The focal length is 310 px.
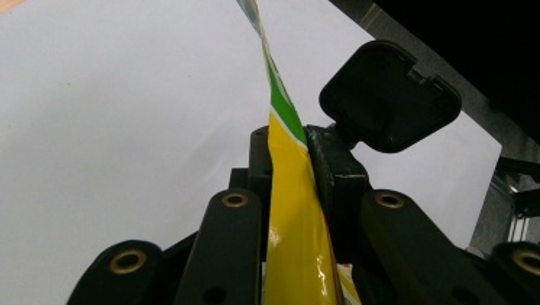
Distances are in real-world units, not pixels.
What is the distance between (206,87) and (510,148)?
1457 millimetres

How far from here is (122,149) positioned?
26.7 cm

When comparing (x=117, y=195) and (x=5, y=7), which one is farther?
(x=5, y=7)

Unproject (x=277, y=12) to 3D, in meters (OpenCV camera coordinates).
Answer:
(0.009, -0.169, 0.374)

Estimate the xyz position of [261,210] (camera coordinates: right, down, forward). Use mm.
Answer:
(-2, 13, 73)

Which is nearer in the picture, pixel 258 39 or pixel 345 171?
pixel 345 171

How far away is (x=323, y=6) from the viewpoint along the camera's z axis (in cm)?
40.2

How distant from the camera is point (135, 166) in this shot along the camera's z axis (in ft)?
0.872

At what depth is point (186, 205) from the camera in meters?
0.270

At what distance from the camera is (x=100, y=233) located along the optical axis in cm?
24.2

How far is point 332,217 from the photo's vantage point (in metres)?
0.083

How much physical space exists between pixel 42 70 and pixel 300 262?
29.9 centimetres

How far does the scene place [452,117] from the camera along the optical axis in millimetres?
193

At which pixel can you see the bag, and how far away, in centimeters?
[294,213], 8.2 centimeters

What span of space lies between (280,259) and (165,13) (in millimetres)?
323

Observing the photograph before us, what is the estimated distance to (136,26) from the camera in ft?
1.010

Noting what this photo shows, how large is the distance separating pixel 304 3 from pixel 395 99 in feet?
0.815

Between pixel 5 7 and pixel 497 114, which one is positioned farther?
pixel 497 114
